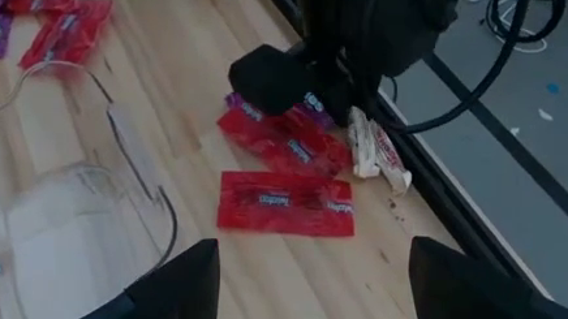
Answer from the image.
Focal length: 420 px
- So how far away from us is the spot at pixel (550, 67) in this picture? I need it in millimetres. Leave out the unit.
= 1894
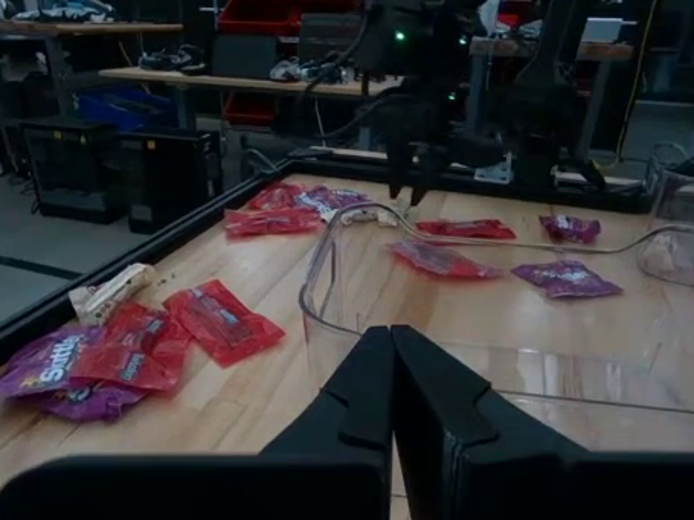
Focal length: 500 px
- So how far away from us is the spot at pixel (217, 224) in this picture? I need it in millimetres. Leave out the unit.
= 580
